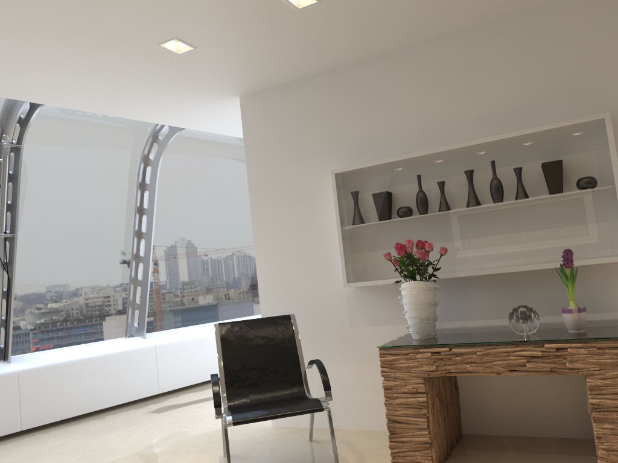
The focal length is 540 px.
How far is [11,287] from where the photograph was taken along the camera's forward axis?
529cm

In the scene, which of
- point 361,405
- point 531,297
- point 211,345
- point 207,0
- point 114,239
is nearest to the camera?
point 207,0

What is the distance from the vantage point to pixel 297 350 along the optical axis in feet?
13.1

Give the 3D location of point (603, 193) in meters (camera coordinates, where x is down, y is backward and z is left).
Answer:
(-0.23, -3.30, -1.81)

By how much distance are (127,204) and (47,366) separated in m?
2.03

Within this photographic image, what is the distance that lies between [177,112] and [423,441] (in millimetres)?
3576

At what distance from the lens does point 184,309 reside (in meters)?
7.30

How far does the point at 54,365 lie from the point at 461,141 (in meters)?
4.53

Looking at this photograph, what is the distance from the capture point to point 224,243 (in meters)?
7.67

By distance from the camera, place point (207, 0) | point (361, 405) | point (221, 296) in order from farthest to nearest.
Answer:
1. point (221, 296)
2. point (361, 405)
3. point (207, 0)

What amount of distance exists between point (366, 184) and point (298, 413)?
1.73 m

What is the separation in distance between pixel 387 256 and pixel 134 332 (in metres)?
4.26

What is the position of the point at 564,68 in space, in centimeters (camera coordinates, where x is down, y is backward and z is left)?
(-109, -357, -171)

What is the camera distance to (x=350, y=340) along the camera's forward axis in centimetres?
424

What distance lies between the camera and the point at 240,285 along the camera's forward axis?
8.02 meters

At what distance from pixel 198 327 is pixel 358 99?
424cm

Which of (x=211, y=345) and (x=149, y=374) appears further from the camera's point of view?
(x=211, y=345)

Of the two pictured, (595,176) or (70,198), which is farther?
(70,198)

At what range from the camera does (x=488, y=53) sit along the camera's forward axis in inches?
150

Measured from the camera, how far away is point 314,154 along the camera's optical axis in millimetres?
4438

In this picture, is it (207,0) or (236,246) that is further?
(236,246)

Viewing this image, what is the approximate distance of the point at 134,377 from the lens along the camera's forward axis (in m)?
6.13

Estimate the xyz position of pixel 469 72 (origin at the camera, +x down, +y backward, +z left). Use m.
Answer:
(-1.15, -3.87, -1.16)
